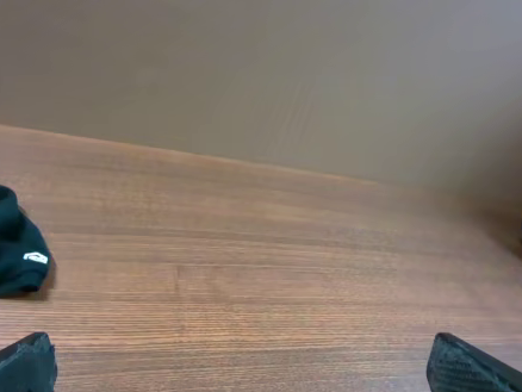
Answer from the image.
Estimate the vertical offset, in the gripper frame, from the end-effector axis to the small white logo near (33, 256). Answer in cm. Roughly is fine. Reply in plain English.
The TCP, moving up or down in the gripper's own frame to center on the small white logo near (33, 256), needs to go 10cm down.
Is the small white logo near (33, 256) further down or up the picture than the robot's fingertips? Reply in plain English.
In the picture, the small white logo near (33, 256) appears further up.
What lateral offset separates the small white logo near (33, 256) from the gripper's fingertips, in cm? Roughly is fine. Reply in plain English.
Relative to the jaws, the side-to-side position of the small white logo near (33, 256) is 17cm to the left.
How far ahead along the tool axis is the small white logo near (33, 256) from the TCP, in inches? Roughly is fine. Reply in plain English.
Depth-wise, along the approach, the small white logo near (33, 256) lies in front of the fingers by 8in.
